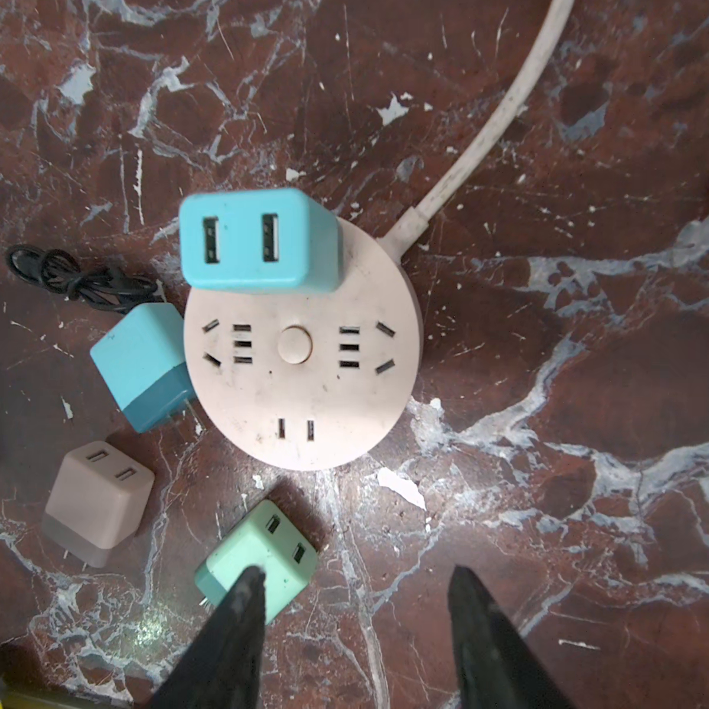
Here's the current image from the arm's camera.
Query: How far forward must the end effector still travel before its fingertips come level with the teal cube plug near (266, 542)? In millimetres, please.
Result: 66 mm.
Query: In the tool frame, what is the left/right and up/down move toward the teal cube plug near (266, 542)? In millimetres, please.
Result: 41 mm left; 66 mm down.
